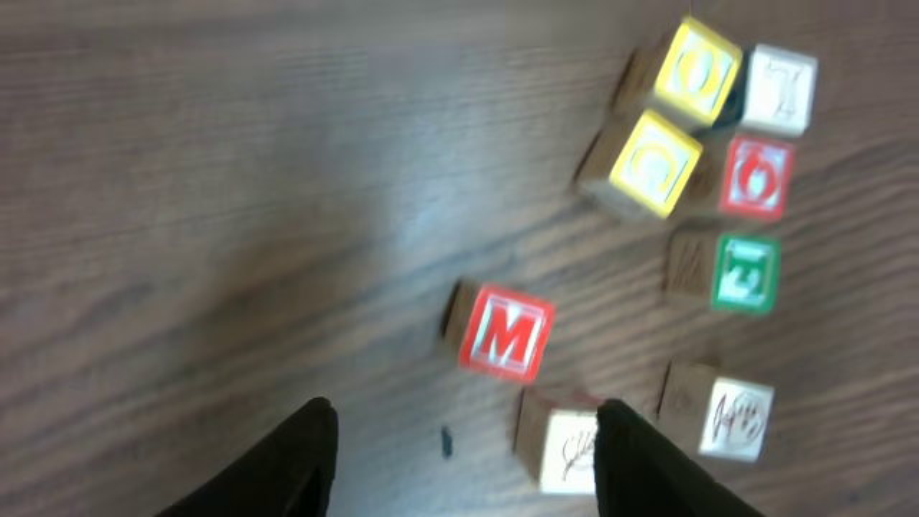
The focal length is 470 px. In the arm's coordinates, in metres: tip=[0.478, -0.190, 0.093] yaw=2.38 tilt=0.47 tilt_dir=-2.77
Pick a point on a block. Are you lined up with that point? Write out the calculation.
Block: pixel (498, 325)
Spot straight below the gripper: (408, 333)
Offset right in the picture ≈ 0.029 m
Offset up in the picture ≈ 0.007 m
Picture right, in the arm's axes = (cos(yaw), sin(yaw)) = (cos(2.38), sin(2.38)) = (-0.724, 0.690)
Picture up, in the arm's axes = (-sin(yaw), cos(yaw)) = (-0.690, -0.724)
Move = offset right · picture right + offset up · picture up = 0.029 · (-0.724, 0.690) + 0.007 · (-0.690, -0.724) = (-0.026, 0.015) m
Goal = tip + move = (0.478, -0.190) + (-0.026, 0.015) = (0.452, -0.175) m
Distance to move = √((-0.026)² + 0.015²) = 0.030 m
Lined up (within 0.02 m)? 0.030 ≥ 0.02, so no
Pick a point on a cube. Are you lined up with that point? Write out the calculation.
Cube: pixel (715, 407)
Spot straight below the gripper: (408, 333)
Offset right in the picture ≈ 0.122 m
Offset up in the picture ≈ -0.029 m
Picture right, in the arm's axes = (cos(yaw), sin(yaw)) = (cos(2.38), sin(2.38)) = (-0.724, 0.690)
Picture up, in the arm's axes = (-sin(yaw), cos(yaw)) = (-0.690, -0.724)
Move = offset right · picture right + offset up · picture up = 0.122 · (-0.724, 0.690) + (-0.029) · (-0.690, -0.724) = (-0.068, 0.105) m
Goal = tip + move = (0.478, -0.190) + (-0.068, 0.105) = (0.410, -0.085) m
Distance to move = √((-0.068)² + 0.105²) = 0.125 m
Lined up (within 0.02 m)? 0.125 ≥ 0.02, so no
